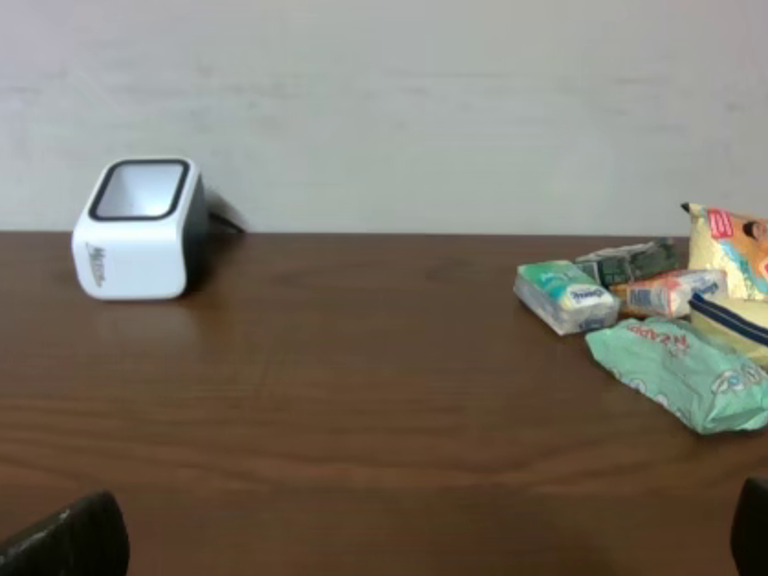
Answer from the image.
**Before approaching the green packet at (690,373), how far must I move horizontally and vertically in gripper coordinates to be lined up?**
The in-plane displacement from the gripper axis to the green packet at (690,373) amounts to 160 mm right and 102 mm down.

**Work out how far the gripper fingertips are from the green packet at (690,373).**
The green packet at (690,373) lies roughly 306 mm from the fingertips.

